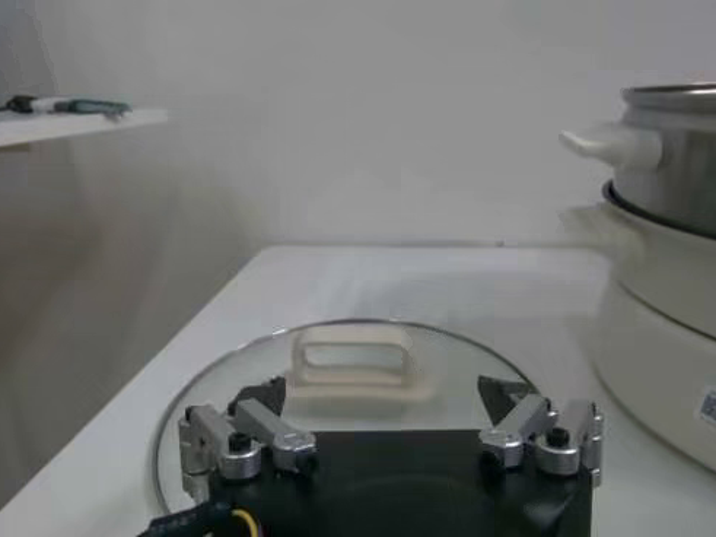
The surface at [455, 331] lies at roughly 18.6 in from the camera.
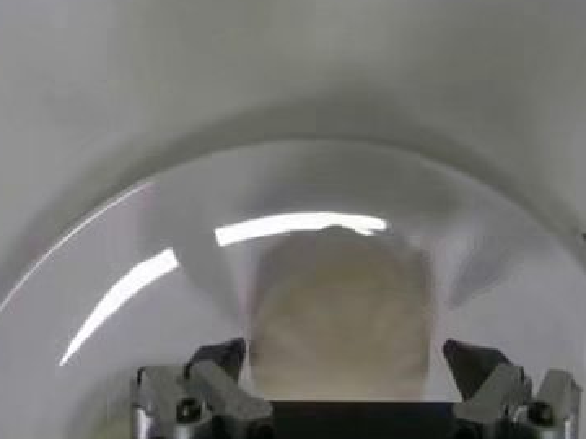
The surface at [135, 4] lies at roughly 9.8 in from the camera.
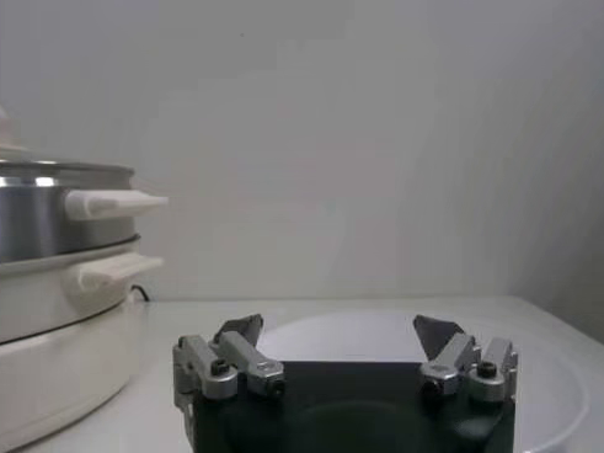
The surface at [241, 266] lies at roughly 28.8 in from the camera.
